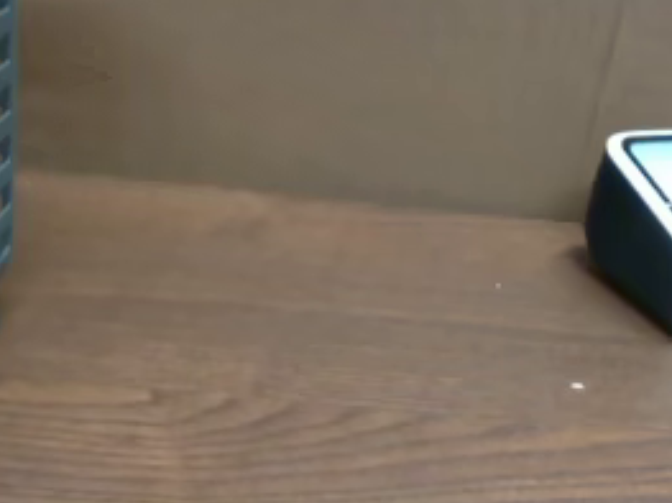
What's the distance to point (205, 422) from the camera position? I need it in centimetres. Leave out the unit.
=> 38.0
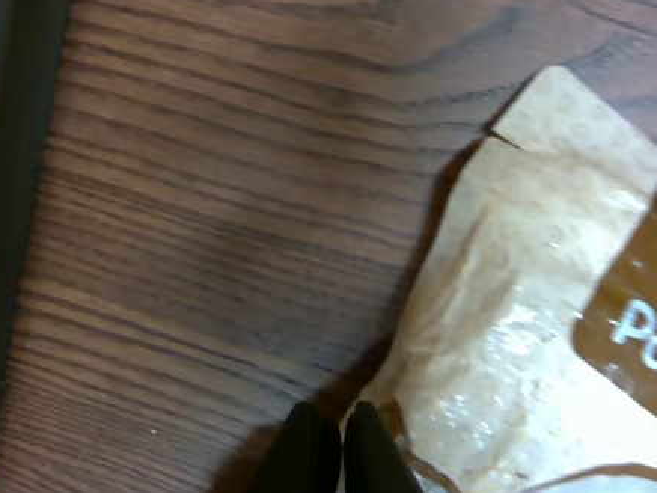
What's the distance to point (368, 434) from the camera position? I need it in centimetres. Leave out the unit.
=> 7.6
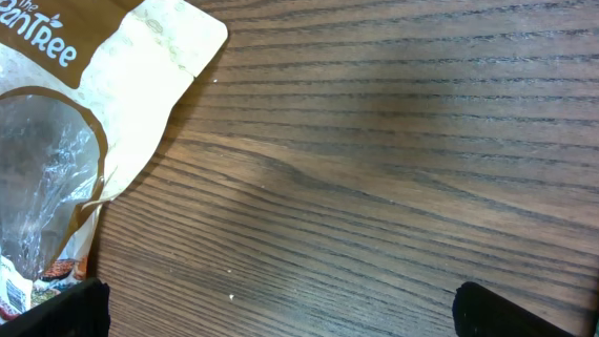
What's the distance to point (577, 70) from the camera position? I need it in centimetres. Leave out the unit.
=> 11.8
